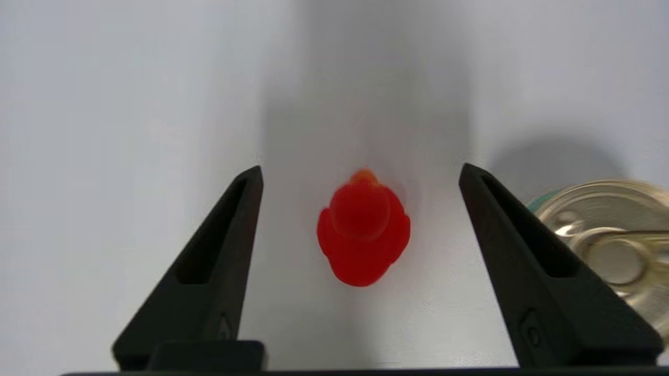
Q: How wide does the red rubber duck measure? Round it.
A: 2 inches
